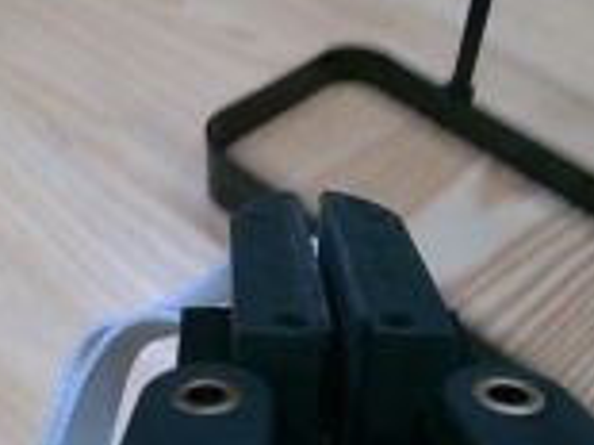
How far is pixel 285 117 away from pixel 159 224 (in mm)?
74

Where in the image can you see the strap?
[90,400]

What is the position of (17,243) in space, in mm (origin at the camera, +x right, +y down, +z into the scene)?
(-105, 8, 306)

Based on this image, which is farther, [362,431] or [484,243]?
[484,243]

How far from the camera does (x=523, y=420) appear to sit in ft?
0.226

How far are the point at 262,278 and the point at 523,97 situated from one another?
1.091ft

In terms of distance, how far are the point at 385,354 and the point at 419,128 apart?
0.939 feet

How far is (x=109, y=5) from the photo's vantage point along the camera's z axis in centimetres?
42.4

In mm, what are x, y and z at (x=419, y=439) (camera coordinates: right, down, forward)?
(11, 20, 78)

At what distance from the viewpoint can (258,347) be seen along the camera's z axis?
0.079 meters

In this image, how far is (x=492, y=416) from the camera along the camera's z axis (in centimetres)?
6.9

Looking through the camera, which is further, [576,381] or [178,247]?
[178,247]

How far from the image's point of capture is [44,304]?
0.288 meters

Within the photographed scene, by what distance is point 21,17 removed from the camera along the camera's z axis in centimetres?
41.2

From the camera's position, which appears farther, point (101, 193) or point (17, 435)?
point (101, 193)

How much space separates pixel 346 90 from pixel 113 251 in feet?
0.424

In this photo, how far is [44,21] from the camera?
1.346 ft

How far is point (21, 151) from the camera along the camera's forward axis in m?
0.341
